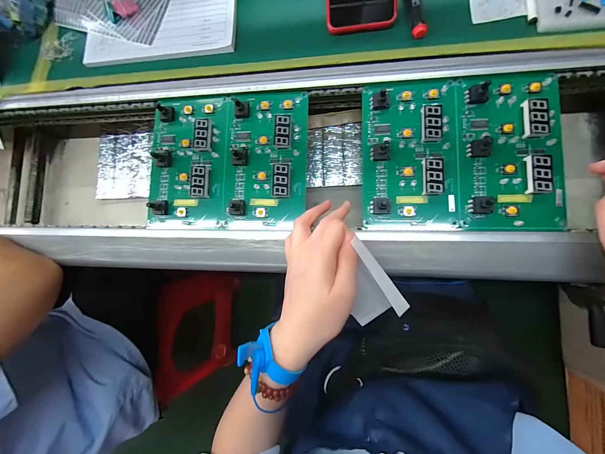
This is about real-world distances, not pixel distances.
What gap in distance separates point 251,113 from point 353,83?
5.05 inches

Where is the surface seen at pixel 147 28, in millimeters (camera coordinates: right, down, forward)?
(-199, -254, 357)

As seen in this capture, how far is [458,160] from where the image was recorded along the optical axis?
0.30 meters

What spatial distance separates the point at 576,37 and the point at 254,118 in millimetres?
345

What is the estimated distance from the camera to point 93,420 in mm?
459

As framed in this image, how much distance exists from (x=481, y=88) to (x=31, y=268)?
0.54 meters

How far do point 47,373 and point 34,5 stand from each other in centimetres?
52.3

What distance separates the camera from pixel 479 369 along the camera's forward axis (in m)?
0.30

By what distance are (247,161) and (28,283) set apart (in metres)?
0.28

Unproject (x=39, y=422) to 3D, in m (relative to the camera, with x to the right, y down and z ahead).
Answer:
(-0.382, 0.283, 0.405)

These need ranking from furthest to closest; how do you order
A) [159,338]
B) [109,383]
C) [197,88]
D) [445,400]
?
[159,338] > [109,383] > [197,88] > [445,400]

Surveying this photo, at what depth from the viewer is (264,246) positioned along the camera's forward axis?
1.032 feet

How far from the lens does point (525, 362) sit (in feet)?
2.09

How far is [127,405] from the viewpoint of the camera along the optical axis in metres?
0.50

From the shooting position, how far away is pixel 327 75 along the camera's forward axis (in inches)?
13.01

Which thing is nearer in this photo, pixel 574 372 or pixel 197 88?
pixel 197 88

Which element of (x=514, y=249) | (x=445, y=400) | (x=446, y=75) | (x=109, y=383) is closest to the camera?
(x=445, y=400)

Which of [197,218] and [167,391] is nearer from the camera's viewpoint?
[197,218]

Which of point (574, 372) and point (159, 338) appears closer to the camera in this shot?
point (159, 338)

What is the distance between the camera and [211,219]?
33.9cm

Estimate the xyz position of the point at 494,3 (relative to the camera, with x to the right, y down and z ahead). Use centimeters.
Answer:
(20.8, -24.2, 30.1)

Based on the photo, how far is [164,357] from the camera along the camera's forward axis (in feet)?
2.15

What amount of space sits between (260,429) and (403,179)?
0.31 m
